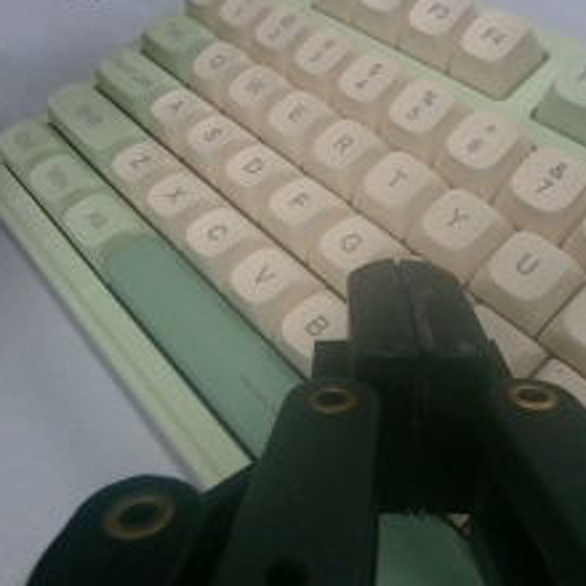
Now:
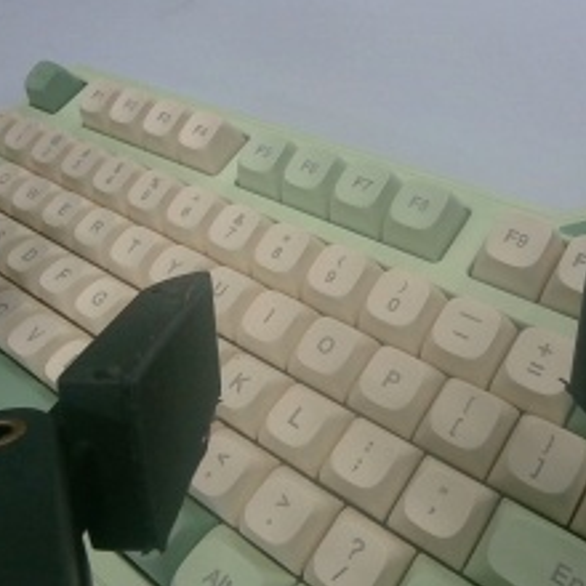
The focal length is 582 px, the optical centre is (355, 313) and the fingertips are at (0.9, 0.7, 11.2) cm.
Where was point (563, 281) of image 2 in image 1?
out of view
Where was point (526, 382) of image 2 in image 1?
out of view
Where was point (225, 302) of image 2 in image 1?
[537, 283]
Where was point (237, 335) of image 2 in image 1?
[549, 333]
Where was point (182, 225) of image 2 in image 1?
[469, 163]
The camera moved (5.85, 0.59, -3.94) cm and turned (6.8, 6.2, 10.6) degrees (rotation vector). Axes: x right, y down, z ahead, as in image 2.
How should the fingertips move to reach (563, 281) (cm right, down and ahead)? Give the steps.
Match in image 1: out of view, so can't triangulate
Depth by eye ≈ 13.5 cm
Right of the camera = (x − centre x) × depth ÷ focal length = (563 − 355) × 13.5 ÷ 582 = 4.8 cm
Down from the camera = (y − centre y) × depth ÷ focal length = (281 − 313) × 13.5 ÷ 582 = -0.7 cm
Offset = (right, down, depth) − fingertips = (4.8, -0.7, 13.5) − (0.9, 0.7, 11.2) = (3.9, -1.4, 2.3) cm
Between the fingers? no
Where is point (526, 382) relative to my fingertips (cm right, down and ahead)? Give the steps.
Match in image 1: out of view, so can't triangulate
Depth by eye ≈ 12.6 cm
Right of the camera = (x − centre x) × depth ÷ focal length = (526 − 355) × 12.6 ÷ 582 = 3.7 cm
Down from the camera = (y − centre y) × depth ÷ focal length = (382 − 313) × 12.6 ÷ 582 = 1.5 cm
Offset = (right, down, depth) − fingertips = (3.7, 1.5, 12.6) − (0.9, 0.7, 11.2) = (2.8, 0.8, 1.4) cm
Between the fingers? maybe
